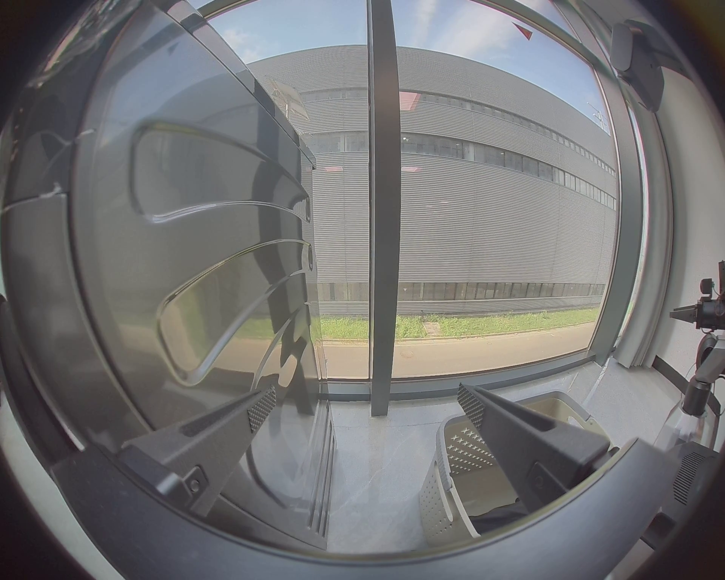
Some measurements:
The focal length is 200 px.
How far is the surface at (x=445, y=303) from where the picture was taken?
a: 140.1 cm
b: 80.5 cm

b

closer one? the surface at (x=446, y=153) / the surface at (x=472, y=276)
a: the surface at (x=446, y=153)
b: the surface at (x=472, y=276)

a

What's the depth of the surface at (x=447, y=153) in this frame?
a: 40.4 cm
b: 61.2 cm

b

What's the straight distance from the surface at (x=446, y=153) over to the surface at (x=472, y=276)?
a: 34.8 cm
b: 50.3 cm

b

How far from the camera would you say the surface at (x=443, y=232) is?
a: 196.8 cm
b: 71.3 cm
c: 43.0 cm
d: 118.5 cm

b

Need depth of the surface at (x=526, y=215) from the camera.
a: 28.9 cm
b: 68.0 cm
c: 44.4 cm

b

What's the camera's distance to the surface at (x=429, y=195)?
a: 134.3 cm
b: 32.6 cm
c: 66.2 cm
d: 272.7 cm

c

